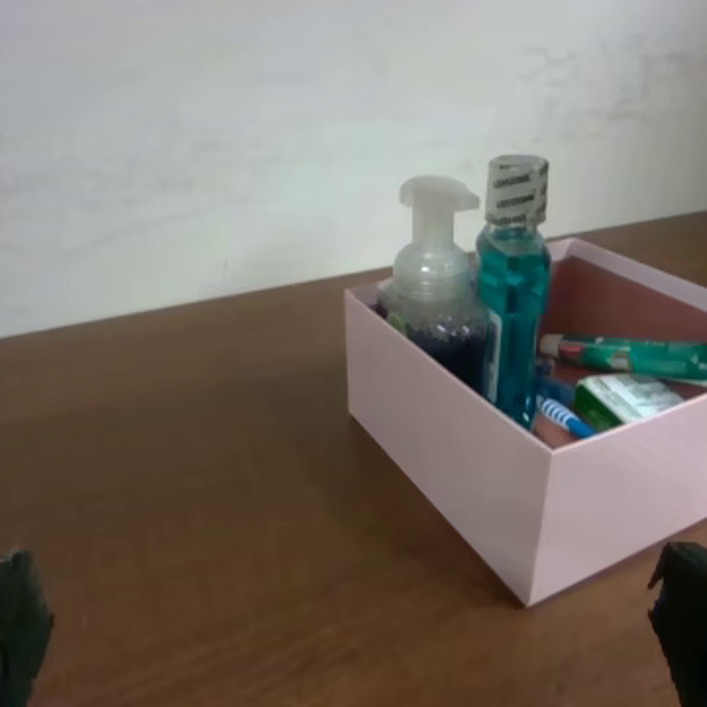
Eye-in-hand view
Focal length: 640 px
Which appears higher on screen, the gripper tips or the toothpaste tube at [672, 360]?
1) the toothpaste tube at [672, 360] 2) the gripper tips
1)
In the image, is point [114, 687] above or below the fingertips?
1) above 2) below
2)
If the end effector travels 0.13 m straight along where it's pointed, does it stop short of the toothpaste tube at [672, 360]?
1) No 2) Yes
2)
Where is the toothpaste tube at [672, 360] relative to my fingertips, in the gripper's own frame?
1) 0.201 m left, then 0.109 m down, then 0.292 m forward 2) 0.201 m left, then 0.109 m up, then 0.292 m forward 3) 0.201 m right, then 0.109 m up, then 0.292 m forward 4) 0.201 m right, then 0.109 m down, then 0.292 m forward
4)
